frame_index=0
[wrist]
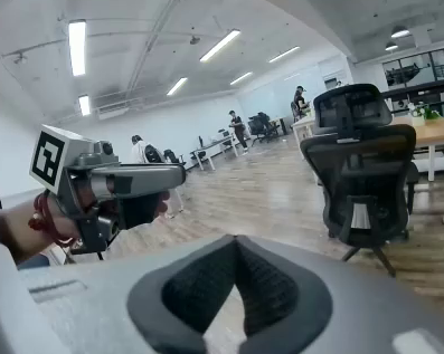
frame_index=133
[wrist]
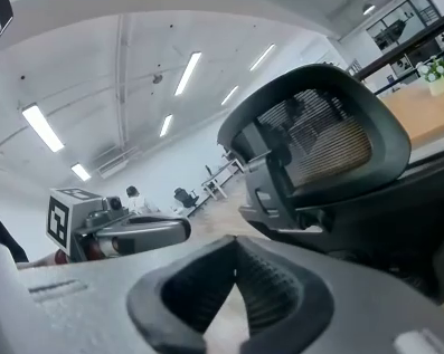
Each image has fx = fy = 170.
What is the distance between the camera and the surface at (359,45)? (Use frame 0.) The surface at (359,45) lies at roughly 4.44m from the camera.
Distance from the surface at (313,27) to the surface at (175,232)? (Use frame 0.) The distance of the surface at (175,232) from the surface at (313,27) is about 3.70m.
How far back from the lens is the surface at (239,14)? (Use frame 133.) In camera coordinates, the surface at (239,14) has a depth of 1.18m.
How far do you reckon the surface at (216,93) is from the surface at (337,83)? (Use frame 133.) Measured point to point, the surface at (216,93) and the surface at (337,83) are 7.12m apart.
